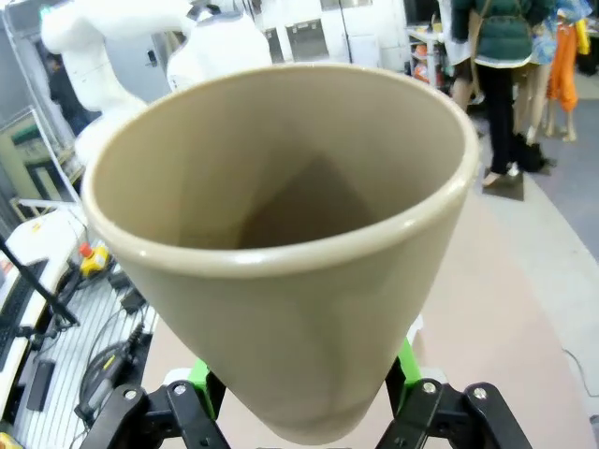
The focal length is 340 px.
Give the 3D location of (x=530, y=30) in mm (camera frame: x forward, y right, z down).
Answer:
(1266, 1220, -1103)

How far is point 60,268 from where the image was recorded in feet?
2.836

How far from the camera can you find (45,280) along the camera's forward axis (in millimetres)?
836

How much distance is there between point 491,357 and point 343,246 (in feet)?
1.376

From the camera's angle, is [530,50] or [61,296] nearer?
[61,296]

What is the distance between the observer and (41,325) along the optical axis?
0.746 meters

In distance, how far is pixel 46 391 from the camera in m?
0.604

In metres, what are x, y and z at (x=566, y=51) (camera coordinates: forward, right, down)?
(1.618, 1.900, -1.328)

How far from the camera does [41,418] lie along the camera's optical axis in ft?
1.811

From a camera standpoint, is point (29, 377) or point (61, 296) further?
point (61, 296)

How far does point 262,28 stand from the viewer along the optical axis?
10.703ft

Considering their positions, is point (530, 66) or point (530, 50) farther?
point (530, 66)

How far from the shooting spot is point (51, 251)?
0.943 m

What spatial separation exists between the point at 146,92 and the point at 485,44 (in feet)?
11.207

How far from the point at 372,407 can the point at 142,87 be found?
396.7 centimetres

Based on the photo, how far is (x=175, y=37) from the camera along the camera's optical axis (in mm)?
3078

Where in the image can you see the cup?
[280, 253]

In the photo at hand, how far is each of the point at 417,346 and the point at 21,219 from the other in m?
3.171
